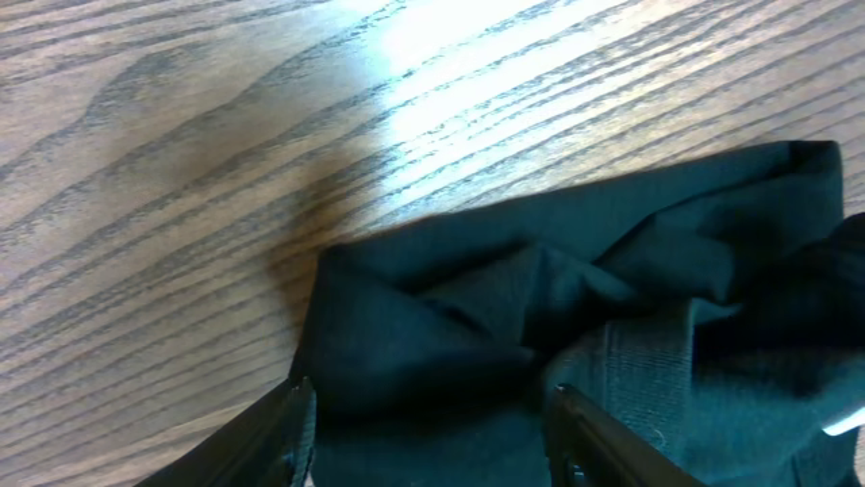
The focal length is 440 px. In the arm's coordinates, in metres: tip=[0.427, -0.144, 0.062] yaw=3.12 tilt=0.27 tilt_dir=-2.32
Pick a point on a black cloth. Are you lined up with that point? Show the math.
Black cloth: pixel (656, 288)
Going straight down, the gripper lands at: (401, 305)
Gap right in the image ≈ 0.101 m
Gap up in the image ≈ -0.002 m
Image right, in the arm's axes = (cos(yaw), sin(yaw)) = (cos(3.12), sin(3.12)) = (-1.000, 0.022)
Image up, in the arm's axes = (-sin(yaw), cos(yaw)) = (-0.022, -1.000)
Move = gap right × image right + gap up × image up = 0.101 × (-1.000, 0.022) + (-0.002) × (-0.022, -1.000) = (-0.101, 0.004) m
Goal = tip + move = (0.427, -0.144) + (-0.101, 0.004) = (0.326, -0.140) m
Distance to move = √((-0.101)² + 0.004²) = 0.101 m
Lined up (within 0.02 m)? 0.101 ≥ 0.02, so no
